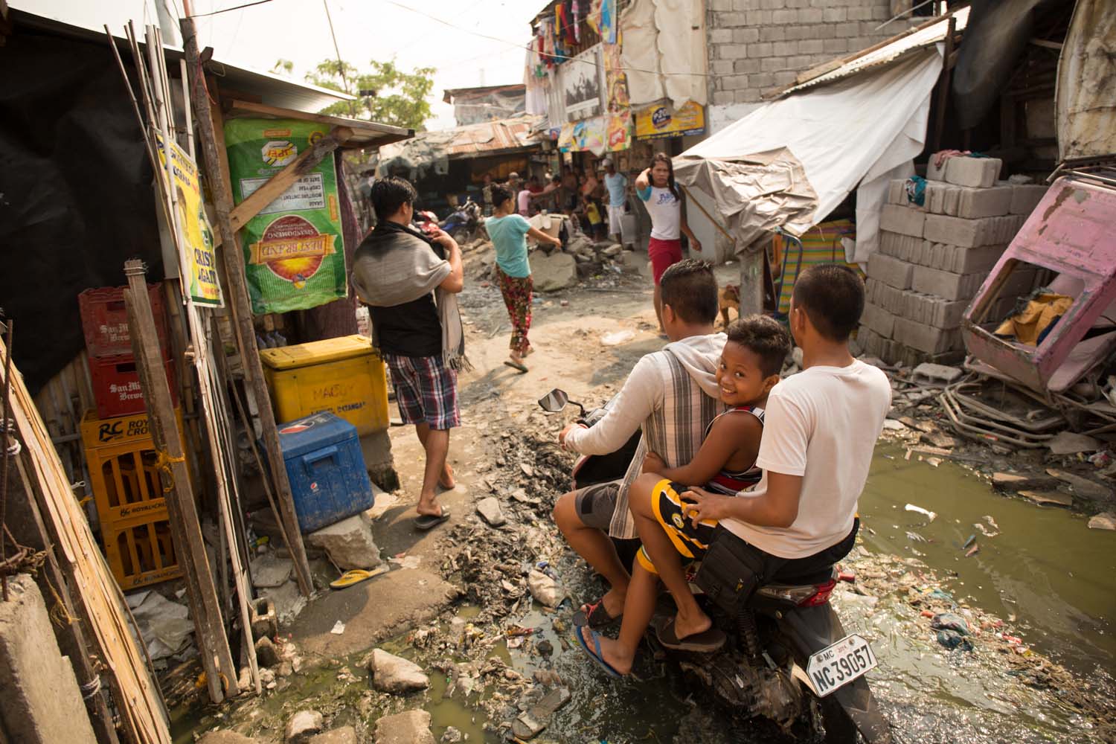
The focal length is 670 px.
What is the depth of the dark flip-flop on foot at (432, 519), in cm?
430.9
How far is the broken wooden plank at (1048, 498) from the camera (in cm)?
435.2
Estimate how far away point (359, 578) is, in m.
3.790
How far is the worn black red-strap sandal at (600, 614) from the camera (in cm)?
315.2
